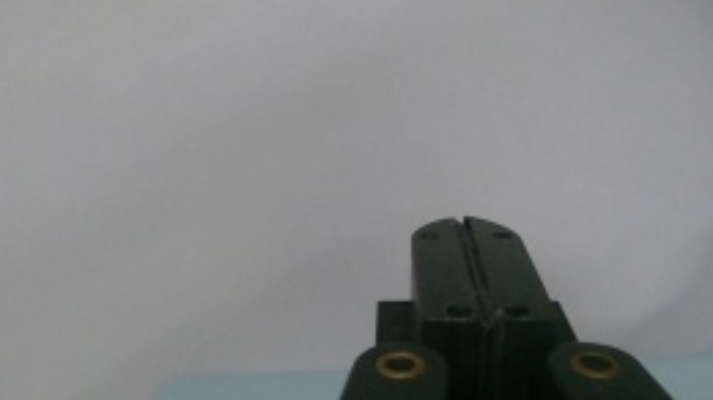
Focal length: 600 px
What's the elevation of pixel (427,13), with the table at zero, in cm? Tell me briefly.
Its height is 0.0 cm.
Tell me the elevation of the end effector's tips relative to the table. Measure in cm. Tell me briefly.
I'd estimate 1.7 cm.
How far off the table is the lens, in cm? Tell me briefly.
It's 12.3 cm up.
